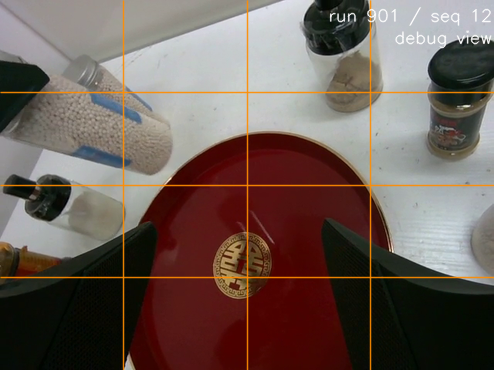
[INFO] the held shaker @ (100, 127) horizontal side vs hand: Left
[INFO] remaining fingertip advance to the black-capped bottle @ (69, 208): 146 millimetres
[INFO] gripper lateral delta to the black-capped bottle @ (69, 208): 220 millimetres to the left
